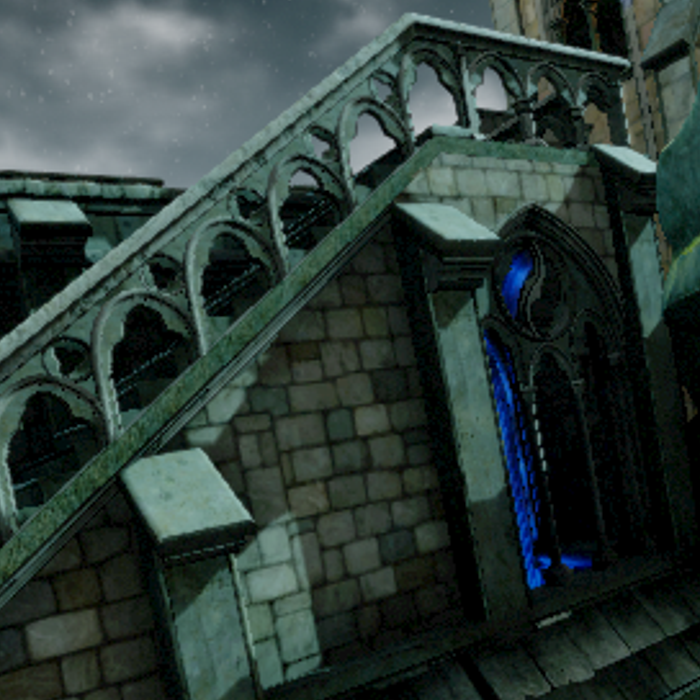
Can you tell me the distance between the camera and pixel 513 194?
985cm

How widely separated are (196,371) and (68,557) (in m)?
1.86

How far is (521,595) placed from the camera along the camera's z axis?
27.9ft

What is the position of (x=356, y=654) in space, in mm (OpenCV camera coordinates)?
(80, 3034, 7945)

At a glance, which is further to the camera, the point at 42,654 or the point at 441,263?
the point at 441,263

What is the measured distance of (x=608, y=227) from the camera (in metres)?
10.5

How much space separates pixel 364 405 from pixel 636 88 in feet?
31.3

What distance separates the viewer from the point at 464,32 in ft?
32.5

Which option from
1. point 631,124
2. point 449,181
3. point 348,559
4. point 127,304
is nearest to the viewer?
point 127,304

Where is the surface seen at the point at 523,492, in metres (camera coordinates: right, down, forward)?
(2.76, 2.25, 12.52)

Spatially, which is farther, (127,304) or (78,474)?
(127,304)

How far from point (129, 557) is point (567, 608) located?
4.70 meters

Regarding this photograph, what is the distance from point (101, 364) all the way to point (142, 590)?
1924 millimetres

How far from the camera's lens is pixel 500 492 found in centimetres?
864

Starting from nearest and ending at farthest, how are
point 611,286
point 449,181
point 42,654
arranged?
point 42,654, point 449,181, point 611,286

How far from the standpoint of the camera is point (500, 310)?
9646 millimetres

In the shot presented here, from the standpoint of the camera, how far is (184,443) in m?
7.66

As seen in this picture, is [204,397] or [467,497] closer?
[204,397]

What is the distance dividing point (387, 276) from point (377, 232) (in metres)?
0.45

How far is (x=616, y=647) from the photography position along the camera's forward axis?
8.55 metres

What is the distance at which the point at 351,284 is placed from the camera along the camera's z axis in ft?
28.9

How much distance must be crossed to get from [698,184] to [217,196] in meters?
4.48

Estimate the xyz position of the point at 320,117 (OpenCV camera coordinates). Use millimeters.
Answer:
(-188, -2251, 8918)
